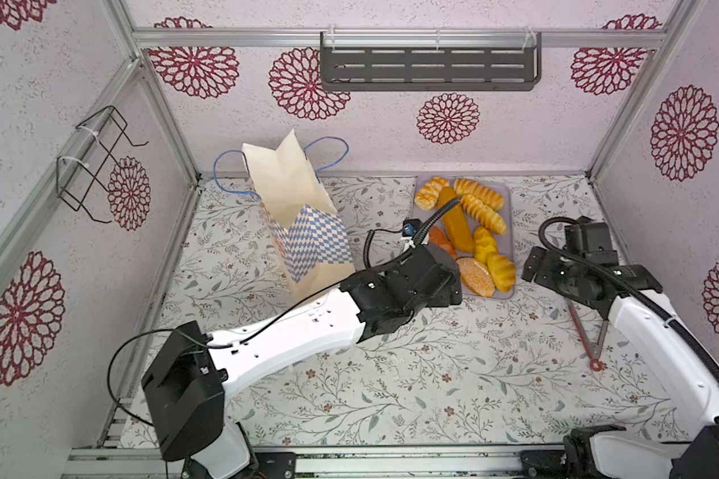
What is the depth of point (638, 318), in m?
0.529
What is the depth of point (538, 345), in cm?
91.3
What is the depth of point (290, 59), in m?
1.009
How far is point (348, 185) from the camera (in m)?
1.218
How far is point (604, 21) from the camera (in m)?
0.944
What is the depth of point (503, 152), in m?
1.250
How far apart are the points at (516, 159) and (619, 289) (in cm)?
76.7
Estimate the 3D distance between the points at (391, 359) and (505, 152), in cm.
69.8
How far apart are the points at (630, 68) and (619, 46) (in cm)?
7.7
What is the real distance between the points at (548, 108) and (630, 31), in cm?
24.3
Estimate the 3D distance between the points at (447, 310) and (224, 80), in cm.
77.2
